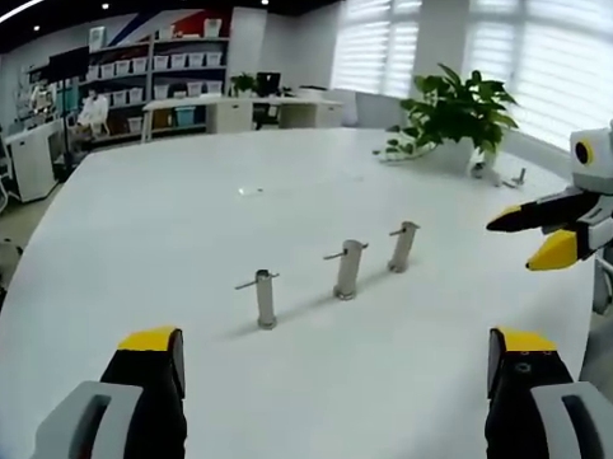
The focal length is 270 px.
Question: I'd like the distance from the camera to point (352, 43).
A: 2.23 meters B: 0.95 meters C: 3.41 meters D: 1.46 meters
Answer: C

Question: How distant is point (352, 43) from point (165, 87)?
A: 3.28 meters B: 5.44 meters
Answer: A

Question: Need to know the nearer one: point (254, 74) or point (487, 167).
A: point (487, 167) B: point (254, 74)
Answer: A

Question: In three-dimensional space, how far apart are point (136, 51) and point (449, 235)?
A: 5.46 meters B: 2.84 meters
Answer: A

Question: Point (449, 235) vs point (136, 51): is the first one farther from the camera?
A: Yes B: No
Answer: B

